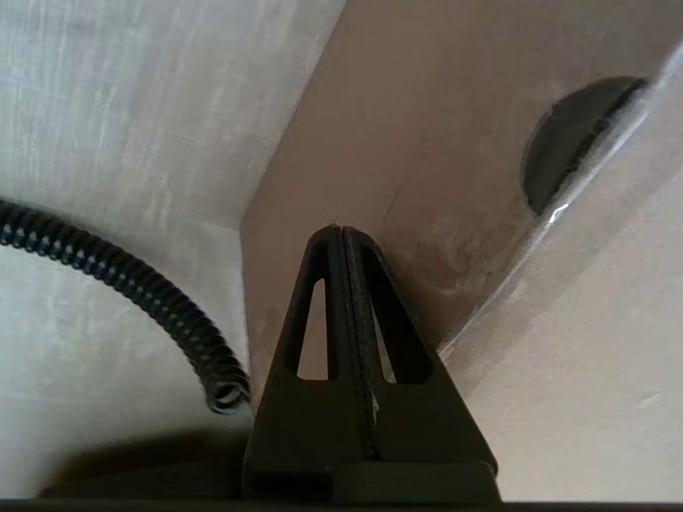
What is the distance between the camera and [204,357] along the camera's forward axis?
0.747 ft

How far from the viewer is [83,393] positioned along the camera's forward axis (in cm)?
39.6

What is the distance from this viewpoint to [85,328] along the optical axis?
1.105 feet

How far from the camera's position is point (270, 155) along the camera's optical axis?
0.268 metres

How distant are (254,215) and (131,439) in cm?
34.2

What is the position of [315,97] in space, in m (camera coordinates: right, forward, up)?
(-0.014, 0.228, 0.078)

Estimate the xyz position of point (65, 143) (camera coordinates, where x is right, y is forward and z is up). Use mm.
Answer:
(-147, 233, 60)

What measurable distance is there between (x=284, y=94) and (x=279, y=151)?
0.031m

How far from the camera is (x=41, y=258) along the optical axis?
28.1cm

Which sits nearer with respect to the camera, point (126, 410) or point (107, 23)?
point (107, 23)

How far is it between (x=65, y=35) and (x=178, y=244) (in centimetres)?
13.8

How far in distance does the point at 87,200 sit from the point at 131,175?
0.106 ft

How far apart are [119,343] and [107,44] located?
23.9 centimetres

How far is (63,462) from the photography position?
1.552ft

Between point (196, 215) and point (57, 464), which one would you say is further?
point (57, 464)

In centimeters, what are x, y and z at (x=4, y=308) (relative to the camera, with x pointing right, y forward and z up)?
(-23.7, 30.3, -3.7)

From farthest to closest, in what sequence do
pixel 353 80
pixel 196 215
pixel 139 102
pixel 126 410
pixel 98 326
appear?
pixel 126 410, pixel 98 326, pixel 196 215, pixel 139 102, pixel 353 80

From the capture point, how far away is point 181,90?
0.229 metres

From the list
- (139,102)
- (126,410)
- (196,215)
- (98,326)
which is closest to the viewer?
(139,102)

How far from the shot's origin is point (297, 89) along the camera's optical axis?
0.244 m

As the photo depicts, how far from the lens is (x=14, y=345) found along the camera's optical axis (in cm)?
33.2

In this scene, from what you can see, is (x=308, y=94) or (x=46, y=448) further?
(x=46, y=448)

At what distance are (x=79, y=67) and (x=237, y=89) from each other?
2.97 inches
